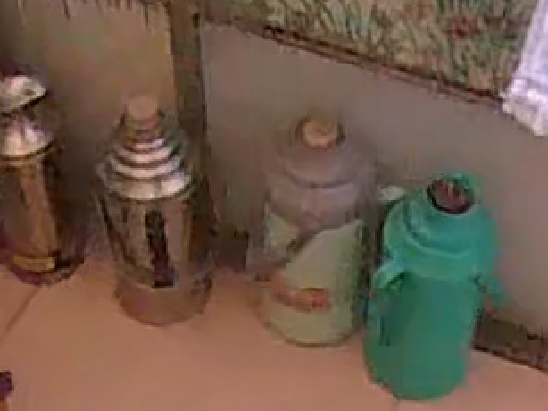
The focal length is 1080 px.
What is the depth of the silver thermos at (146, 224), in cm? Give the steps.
Opposite edges: (133, 97), (176, 323)
Real size across the view ≈ 32.9 cm
Size in the image = √((176 − 133)² + (323 − 97)²) = 230 px
Distance from the camera = focal length × real size ÷ size in the image = 1080 × 32.9 ÷ 230 = 154.5 cm
